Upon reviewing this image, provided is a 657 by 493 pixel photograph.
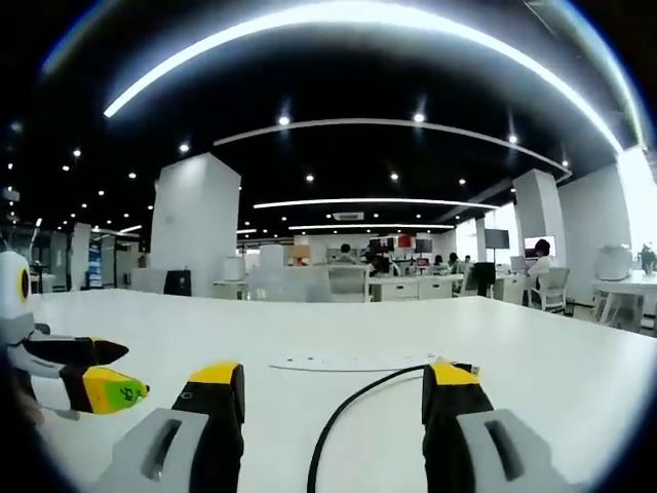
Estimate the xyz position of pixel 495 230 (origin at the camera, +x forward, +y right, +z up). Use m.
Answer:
(3.077, 2.958, 0.535)

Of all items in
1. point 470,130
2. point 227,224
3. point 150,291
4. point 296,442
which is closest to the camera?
point 296,442

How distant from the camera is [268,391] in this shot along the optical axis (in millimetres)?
232

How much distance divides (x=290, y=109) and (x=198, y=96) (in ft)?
3.975

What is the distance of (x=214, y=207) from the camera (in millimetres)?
2638

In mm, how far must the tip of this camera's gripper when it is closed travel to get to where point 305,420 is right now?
126

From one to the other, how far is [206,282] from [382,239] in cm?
379.4

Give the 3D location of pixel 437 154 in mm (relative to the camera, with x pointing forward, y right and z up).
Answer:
(3254, 1928, 1910)

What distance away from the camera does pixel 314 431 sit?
6.32 inches

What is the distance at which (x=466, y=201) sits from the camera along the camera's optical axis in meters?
4.838

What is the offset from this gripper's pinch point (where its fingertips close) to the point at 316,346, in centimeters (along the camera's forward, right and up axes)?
(27.6, -3.9, -11.4)

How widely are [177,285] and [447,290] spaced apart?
3094mm

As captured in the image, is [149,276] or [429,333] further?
[149,276]

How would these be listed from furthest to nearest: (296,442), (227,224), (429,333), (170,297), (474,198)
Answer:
(474,198) → (227,224) → (170,297) → (429,333) → (296,442)

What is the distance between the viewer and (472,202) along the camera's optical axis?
186.86 inches

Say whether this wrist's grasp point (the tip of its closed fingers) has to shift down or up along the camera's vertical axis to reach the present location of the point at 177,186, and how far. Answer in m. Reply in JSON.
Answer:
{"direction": "up", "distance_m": 1.087}

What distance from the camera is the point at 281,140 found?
299.1cm

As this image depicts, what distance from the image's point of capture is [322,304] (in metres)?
0.890

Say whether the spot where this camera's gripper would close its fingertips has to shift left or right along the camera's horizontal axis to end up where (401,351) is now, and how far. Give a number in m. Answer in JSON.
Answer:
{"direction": "right", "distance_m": 0.117}

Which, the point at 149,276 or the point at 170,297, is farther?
the point at 149,276

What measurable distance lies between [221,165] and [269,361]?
320.6cm

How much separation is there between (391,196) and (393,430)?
522.6 cm

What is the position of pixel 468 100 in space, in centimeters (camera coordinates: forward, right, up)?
(175.4, 173.3, 202.0)

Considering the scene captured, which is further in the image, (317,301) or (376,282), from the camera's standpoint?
(376,282)

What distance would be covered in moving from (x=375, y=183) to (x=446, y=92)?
2.767 m

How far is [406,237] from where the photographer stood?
5232 millimetres

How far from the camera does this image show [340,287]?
2172 mm
